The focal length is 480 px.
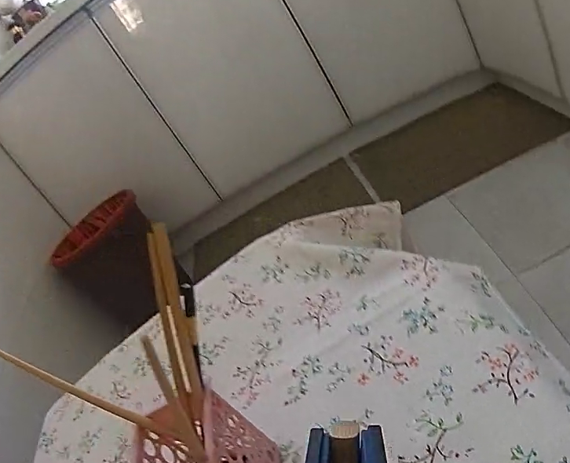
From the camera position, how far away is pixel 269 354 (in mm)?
478

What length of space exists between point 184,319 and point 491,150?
3.034 ft

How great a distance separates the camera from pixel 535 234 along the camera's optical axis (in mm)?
769

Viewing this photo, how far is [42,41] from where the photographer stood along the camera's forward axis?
1.04 m

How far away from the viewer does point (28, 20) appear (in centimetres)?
145.6

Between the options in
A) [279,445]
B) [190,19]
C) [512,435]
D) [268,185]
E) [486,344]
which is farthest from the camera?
[268,185]

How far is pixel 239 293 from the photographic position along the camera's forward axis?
57.4 centimetres

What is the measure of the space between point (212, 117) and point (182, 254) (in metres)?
0.42

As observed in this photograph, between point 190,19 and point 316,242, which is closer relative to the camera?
point 316,242

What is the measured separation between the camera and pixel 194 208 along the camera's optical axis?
134.5 centimetres

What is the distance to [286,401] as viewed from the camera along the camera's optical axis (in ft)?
1.36

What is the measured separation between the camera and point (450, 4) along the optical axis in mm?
1129

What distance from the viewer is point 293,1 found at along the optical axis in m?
1.10

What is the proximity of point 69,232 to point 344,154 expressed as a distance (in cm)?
77.0

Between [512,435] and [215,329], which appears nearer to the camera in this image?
[512,435]

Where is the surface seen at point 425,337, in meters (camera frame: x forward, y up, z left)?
(0.387, -0.088, -0.118)

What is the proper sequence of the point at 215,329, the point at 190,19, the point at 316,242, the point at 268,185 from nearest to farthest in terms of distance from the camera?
the point at 215,329 → the point at 316,242 → the point at 190,19 → the point at 268,185

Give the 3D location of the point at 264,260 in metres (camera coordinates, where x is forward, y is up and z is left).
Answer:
(0.597, -0.035, 0.026)

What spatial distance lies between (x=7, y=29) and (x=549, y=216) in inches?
69.00

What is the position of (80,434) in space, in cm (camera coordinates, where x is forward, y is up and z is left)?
(55.3, -24.9, 27.6)

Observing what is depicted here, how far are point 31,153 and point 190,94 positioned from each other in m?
0.46

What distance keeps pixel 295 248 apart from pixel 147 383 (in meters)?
0.24

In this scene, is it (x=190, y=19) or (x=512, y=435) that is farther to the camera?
(x=190, y=19)
